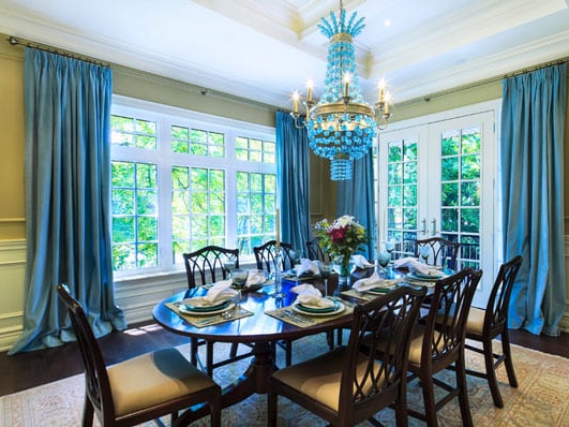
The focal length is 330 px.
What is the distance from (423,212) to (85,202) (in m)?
3.83

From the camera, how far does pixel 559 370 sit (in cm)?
245

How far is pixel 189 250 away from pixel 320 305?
2697 millimetres

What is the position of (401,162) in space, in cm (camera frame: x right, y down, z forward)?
(160, -70, 453)

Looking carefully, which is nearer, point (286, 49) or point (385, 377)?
point (385, 377)

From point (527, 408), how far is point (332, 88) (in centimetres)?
255

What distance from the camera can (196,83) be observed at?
13.0 feet

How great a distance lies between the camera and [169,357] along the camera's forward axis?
1760 mm

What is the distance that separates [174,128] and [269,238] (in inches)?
75.5

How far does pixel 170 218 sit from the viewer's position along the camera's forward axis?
154 inches

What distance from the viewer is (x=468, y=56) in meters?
3.50

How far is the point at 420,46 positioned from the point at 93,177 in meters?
3.61

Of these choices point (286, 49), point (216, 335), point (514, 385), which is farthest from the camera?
point (286, 49)

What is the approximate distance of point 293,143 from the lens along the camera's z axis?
4.76m

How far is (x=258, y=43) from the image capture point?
329cm

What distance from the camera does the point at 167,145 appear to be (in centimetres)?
388

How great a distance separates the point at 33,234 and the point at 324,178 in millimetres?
3820

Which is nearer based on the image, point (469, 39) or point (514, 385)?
point (514, 385)

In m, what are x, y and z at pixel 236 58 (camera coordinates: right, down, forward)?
(-0.51, -1.66, 3.60)

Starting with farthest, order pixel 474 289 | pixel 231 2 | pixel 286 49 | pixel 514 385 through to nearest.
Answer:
1. pixel 286 49
2. pixel 231 2
3. pixel 514 385
4. pixel 474 289

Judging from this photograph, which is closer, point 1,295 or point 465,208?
point 1,295

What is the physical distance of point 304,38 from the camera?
10.9 ft

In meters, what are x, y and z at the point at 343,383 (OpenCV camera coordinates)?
(0.24, 0.70, 1.37)
